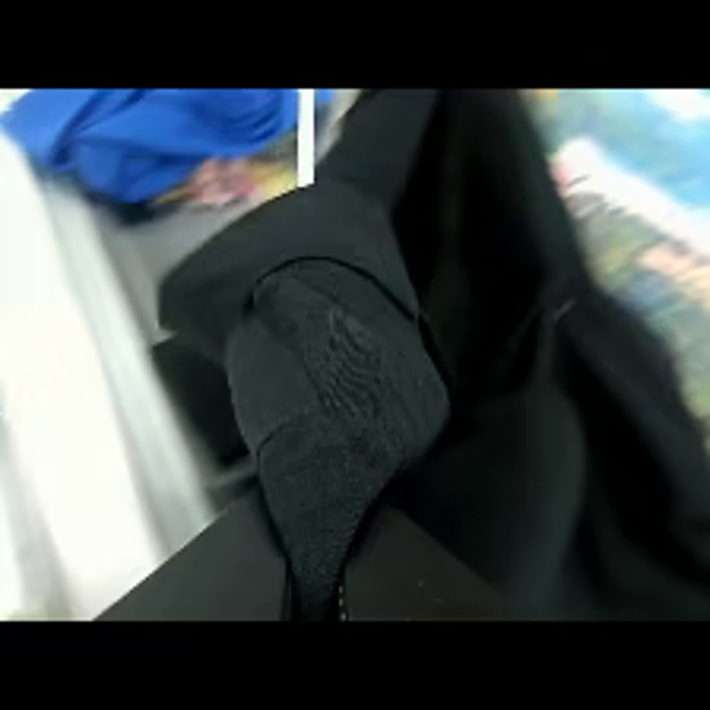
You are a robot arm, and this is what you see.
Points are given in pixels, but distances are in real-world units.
Question: how far the point at (36, 137) from the point at (106, 584)
Answer: 51.9 centimetres

Question: how far the point at (179, 172) from the point at (68, 540)
Answer: 41.7 centimetres

Question: how far the point at (64, 553) from the point at (33, 565)
Answer: 2.3 centimetres

